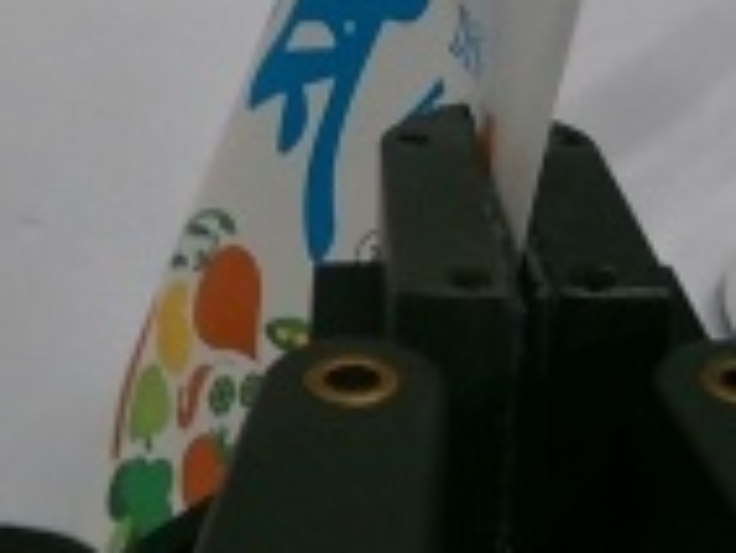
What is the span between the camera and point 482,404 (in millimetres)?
83

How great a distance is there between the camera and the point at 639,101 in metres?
0.276

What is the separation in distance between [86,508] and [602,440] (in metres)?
0.126

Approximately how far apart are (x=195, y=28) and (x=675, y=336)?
0.603 ft

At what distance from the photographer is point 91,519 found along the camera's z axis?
0.189 metres

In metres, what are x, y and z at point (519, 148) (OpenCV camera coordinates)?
(0.013, -0.011, 0.096)

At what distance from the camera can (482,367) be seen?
0.082m

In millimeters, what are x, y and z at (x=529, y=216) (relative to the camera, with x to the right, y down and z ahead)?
(13, -5, 92)

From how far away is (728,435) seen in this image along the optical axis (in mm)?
70

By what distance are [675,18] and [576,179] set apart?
21.5cm

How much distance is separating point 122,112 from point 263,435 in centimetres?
17.2

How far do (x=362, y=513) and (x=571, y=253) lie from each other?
32 millimetres

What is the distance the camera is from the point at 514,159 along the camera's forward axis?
3.80 inches

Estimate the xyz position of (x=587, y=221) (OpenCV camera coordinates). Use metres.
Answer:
(0.018, -0.005, 0.091)

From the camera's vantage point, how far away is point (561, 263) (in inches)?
3.34

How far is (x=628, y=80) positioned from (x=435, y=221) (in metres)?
0.203

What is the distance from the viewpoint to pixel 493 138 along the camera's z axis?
10.1cm

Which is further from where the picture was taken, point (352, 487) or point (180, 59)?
point (180, 59)

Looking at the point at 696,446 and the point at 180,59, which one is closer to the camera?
the point at 696,446

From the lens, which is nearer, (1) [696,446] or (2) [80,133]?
(1) [696,446]

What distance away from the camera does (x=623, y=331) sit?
82mm
